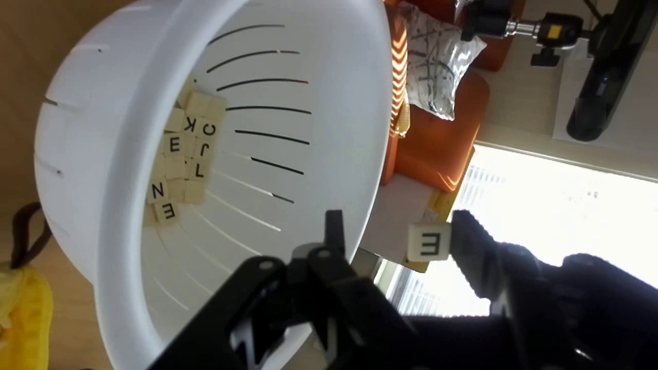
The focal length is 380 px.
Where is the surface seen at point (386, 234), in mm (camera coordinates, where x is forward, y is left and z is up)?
(1623, -236, -198)

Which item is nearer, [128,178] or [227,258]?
[128,178]

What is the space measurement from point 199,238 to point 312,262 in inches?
9.36

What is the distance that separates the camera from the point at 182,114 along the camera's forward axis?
0.981 ft

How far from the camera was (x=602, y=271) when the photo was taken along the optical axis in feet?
0.369

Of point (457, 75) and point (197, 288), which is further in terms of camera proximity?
point (457, 75)

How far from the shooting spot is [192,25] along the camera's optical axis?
119 mm

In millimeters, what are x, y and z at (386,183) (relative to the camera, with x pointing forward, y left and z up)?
(1768, -255, 23)

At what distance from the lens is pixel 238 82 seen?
31.9 cm

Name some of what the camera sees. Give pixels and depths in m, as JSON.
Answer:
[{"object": "colander", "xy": [340, 97], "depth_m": 0.307}]

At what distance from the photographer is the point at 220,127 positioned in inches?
13.28

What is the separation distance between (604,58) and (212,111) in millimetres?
327

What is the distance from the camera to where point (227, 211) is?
35.3 cm

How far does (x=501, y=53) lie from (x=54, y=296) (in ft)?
5.029

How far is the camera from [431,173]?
145.0 cm

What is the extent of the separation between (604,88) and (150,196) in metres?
0.379

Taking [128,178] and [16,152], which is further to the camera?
[16,152]

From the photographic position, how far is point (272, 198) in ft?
1.177
